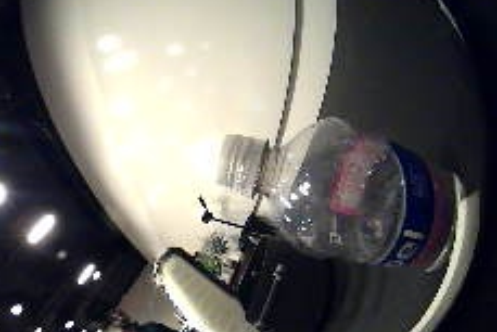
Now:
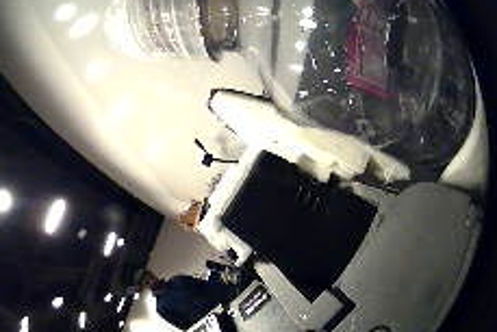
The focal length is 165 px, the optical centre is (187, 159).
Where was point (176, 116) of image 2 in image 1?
[187, 171]
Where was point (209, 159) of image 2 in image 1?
[208, 217]
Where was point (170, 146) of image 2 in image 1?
[173, 196]
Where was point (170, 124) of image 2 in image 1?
[179, 177]
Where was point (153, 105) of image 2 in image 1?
[167, 157]
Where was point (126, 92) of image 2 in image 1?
[147, 139]
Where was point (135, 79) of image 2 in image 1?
[158, 130]
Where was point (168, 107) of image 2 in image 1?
[181, 162]
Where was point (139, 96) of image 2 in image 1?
[158, 146]
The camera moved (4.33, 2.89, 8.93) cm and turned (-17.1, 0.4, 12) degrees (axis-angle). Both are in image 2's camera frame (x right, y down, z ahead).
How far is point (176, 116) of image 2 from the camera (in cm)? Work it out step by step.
Same point in image 1: (187, 171)
Lens distortion: small
With the camera's turn undone = (187, 171) rotated by (17.1, -0.4, -12) degrees = (183, 121)
Shift in x = 183 - 176 = 7 px, too small to triangulate
Estimated depth ≈ 116.6 cm
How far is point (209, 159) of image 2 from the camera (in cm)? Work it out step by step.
Same point in image 1: (208, 217)
Lens distortion: small
With the camera's turn undone = (208, 217) rotated by (17.1, -0.4, -12) degrees = (212, 161)
Shift in x = 212 - 209 = 3 px, too small to triangulate
Estimated depth ≈ 127.6 cm
